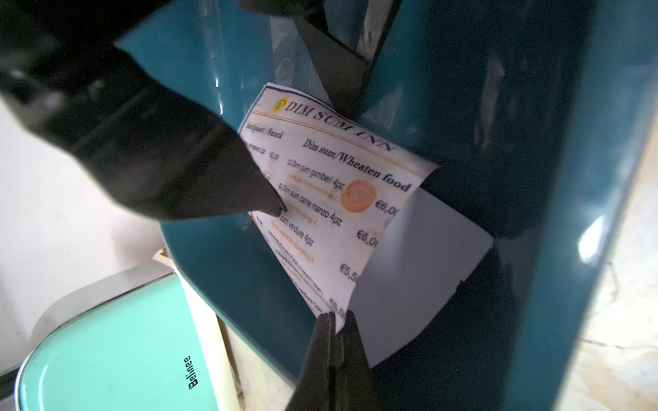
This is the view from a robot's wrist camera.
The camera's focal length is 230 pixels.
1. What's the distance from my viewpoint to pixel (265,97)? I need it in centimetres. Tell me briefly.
Roughly 15.7cm.
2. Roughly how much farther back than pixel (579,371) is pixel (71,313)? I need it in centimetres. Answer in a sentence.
That's about 16.5cm.
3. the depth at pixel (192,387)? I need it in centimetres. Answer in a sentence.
The depth is 32.2cm.
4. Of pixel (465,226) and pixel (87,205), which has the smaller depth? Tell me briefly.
Pixel (465,226), by the look of it.
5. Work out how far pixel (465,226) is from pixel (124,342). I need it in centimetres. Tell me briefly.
Just about 37.9cm.
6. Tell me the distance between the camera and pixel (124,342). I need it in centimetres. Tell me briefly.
About 27.2cm from the camera.
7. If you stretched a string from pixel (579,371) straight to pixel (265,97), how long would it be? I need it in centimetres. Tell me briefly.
About 20.9cm apart.
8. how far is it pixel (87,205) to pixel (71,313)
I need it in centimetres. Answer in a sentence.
I get 22.2cm.
